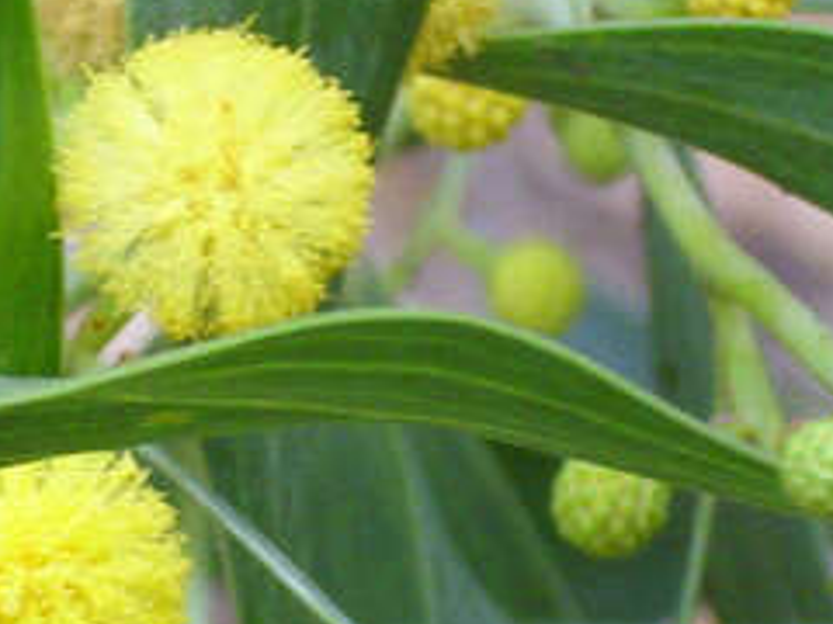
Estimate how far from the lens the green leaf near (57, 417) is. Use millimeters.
109 mm

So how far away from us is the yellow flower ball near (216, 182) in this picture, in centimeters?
12.1 cm

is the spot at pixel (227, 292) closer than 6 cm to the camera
nope

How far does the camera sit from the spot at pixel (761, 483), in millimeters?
116 mm

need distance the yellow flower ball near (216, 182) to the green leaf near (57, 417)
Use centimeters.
1.6 cm

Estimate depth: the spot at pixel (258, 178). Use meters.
0.120 m

